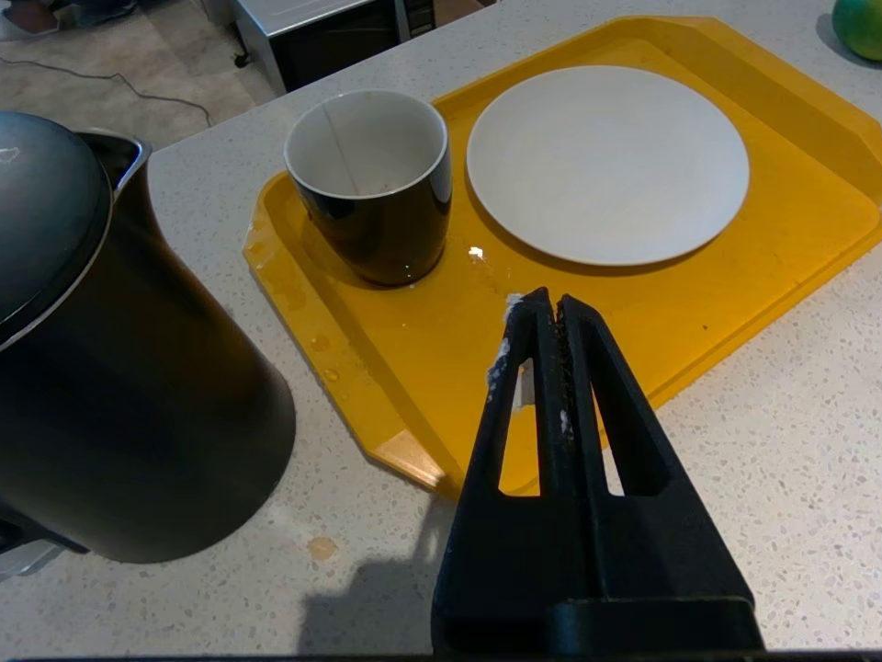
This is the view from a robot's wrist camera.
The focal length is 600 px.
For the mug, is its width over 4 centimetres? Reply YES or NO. YES.
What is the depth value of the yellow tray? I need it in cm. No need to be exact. 37 centimetres.
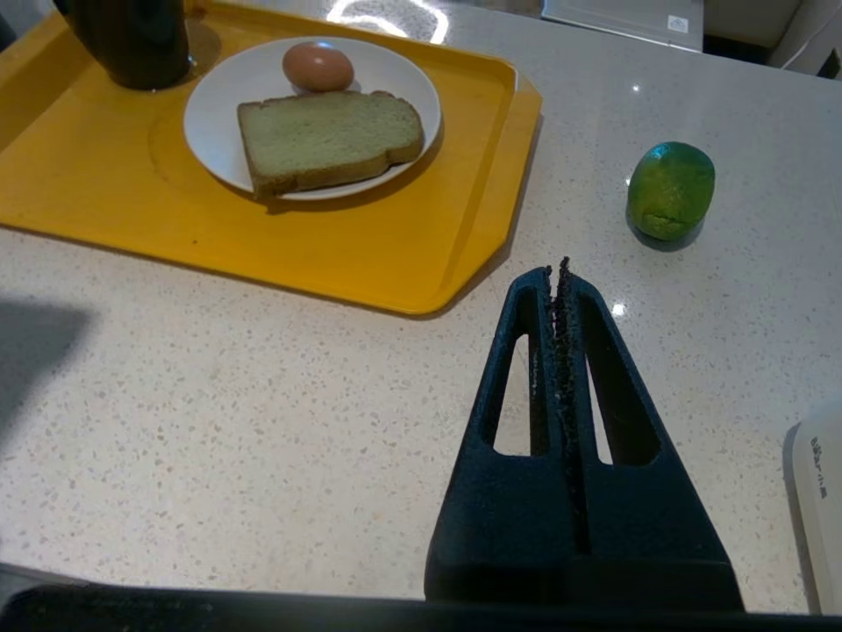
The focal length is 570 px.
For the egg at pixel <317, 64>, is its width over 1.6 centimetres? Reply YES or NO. YES.
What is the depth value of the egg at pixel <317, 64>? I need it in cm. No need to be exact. 46 centimetres.
